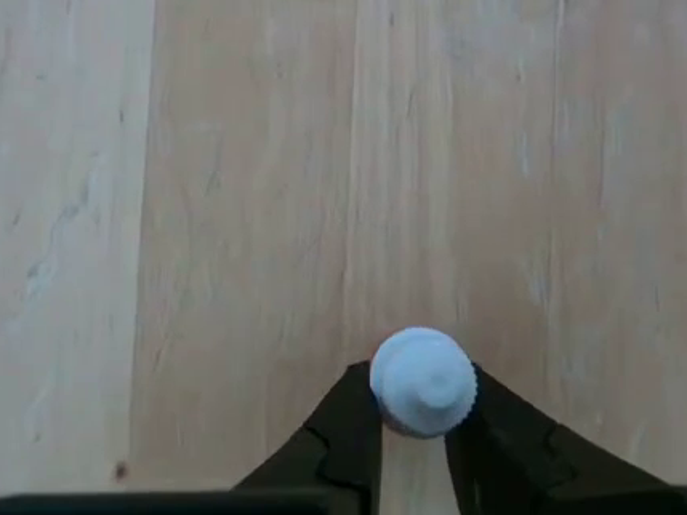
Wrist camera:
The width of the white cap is 1.6 cm.
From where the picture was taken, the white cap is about 7.9 cm away.
